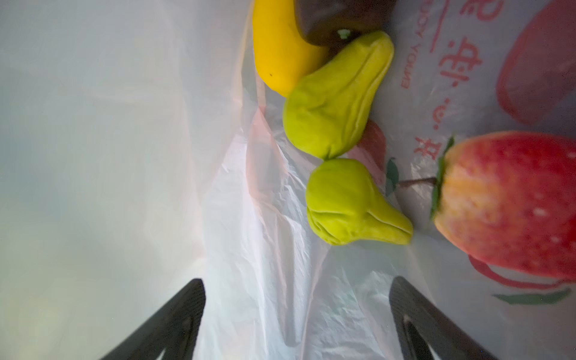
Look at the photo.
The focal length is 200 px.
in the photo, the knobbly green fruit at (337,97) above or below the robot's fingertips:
above
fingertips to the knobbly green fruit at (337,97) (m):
0.100
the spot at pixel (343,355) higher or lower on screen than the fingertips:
lower
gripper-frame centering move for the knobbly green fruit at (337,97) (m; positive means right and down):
(0.027, -0.072)
